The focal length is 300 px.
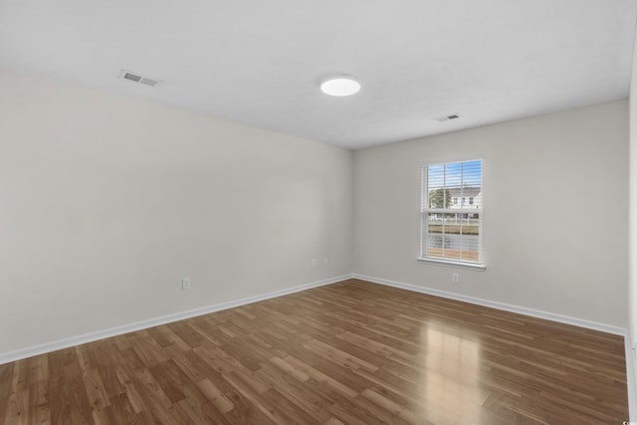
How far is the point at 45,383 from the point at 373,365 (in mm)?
2551

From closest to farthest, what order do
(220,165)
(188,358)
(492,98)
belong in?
(188,358), (492,98), (220,165)

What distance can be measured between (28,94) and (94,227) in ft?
4.26

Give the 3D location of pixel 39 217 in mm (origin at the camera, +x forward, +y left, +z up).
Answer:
(2742, 2548, -45)

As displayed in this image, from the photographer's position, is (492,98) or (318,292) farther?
(318,292)

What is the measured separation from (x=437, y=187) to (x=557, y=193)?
5.02 ft

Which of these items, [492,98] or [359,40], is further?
[492,98]

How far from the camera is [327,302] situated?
4.33 metres

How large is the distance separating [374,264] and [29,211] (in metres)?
4.69

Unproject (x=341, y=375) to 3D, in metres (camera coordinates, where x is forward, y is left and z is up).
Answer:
(2.38, -0.19, -1.29)

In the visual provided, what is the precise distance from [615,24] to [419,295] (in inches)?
146

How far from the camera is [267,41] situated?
84.0 inches

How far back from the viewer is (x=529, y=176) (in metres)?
3.77

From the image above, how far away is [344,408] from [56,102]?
3.62m

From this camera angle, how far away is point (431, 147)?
4730 millimetres

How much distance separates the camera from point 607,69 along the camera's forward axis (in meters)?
2.52

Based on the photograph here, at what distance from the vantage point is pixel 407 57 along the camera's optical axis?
7.70 ft

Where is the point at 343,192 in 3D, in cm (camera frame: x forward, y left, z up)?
(571, -48, 38)

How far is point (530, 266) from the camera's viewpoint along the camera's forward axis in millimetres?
3775

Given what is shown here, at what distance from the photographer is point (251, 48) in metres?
2.23

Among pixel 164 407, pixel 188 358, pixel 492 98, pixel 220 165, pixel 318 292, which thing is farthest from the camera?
pixel 318 292

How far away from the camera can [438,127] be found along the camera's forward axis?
14.0ft

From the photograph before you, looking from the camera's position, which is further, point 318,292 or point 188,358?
point 318,292
